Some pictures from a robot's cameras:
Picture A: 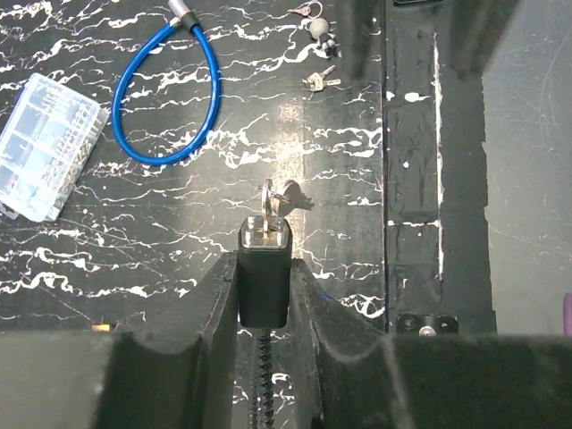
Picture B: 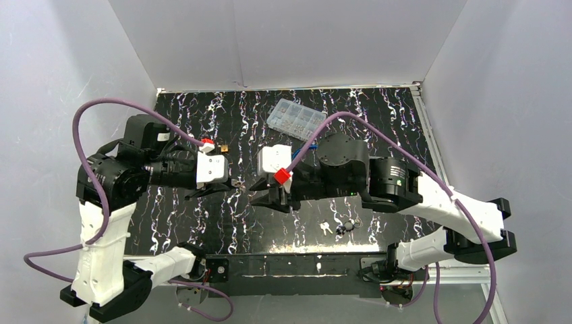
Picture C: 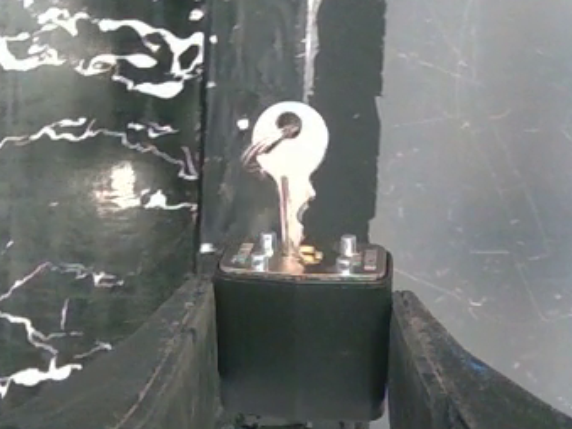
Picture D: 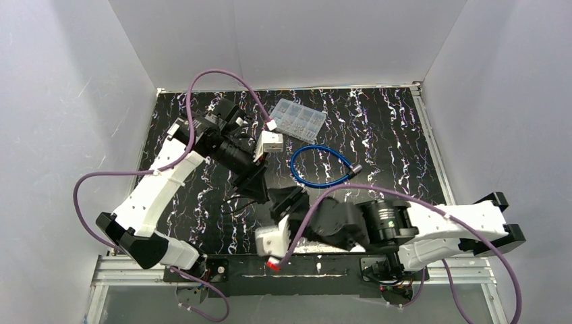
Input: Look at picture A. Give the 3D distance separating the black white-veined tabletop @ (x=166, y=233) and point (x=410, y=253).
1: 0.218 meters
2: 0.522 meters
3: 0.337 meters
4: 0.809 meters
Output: 3
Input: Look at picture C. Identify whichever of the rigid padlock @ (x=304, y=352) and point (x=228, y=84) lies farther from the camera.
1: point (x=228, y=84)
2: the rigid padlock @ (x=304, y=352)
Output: 1
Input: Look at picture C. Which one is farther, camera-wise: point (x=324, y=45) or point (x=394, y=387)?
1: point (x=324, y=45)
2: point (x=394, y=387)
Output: 1
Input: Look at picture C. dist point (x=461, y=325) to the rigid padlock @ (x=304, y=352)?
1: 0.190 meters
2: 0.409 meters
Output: 2
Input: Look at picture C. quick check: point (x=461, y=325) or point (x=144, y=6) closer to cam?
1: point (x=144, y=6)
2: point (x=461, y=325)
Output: 1
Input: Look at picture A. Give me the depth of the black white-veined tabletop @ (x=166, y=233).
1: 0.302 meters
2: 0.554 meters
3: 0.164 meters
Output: 2
